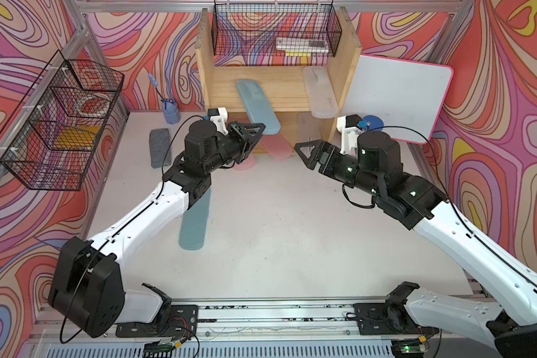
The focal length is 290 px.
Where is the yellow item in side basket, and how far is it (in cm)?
(82, 136), 72.6 cm
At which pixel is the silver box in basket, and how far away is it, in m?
(292, 45), 0.833 m
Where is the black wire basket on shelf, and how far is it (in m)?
(276, 21), 0.982 m
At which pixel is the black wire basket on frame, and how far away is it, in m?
(49, 142), 0.750 m
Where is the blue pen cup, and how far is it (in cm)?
(171, 108), 112.7 cm
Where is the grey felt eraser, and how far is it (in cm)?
(159, 138), 110.5 cm
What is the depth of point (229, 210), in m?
0.961
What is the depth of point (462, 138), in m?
0.934
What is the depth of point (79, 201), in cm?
90.1
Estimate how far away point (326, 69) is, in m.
0.939
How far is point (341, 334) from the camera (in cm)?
73.8
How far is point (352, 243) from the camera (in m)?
0.879
